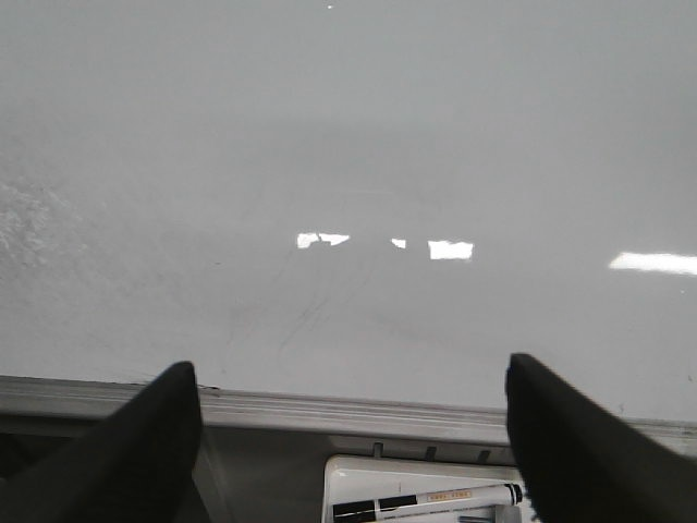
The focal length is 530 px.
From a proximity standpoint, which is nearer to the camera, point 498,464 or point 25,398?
point 25,398

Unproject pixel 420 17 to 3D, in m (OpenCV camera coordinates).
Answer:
(0.033, -0.113, 0.262)

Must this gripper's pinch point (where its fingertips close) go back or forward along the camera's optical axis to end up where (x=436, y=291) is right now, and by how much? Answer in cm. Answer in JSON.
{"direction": "forward", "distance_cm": 16.3}

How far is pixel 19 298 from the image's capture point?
29.0 centimetres

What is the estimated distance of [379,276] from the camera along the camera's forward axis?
281 mm

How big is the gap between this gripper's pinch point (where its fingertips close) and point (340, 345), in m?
0.17

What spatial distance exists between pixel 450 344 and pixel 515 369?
0.575ft

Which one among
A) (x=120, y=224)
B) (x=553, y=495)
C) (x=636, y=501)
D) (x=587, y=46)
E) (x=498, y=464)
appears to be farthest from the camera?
(x=498, y=464)

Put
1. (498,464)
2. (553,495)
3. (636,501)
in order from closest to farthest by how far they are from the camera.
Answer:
(636,501) < (553,495) < (498,464)

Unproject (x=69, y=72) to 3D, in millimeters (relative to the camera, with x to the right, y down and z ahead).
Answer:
(-144, -90, 274)

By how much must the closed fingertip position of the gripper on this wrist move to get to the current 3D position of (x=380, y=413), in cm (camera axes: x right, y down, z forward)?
(1.4, 5.6, 16.9)

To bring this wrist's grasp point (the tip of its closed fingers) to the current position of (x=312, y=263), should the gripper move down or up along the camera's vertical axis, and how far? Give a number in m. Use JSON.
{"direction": "up", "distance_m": 0.025}

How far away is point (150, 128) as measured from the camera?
0.28 meters

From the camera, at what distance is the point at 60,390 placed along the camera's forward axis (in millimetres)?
292

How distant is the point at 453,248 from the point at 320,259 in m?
0.07

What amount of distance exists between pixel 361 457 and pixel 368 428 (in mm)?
144

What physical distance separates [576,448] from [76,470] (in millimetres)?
74

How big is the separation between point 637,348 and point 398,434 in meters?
0.13

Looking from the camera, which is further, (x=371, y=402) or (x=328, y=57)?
(x=371, y=402)

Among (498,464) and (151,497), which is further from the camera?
(498,464)

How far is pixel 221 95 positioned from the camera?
0.27 m

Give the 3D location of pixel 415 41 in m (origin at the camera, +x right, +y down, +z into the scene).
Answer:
(0.031, -0.102, 0.264)

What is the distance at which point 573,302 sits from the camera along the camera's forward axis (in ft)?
0.91

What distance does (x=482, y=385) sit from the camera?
28.5 centimetres

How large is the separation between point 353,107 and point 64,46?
14.9 cm

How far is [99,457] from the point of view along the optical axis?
7.5 centimetres

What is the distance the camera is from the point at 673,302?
27.5 centimetres
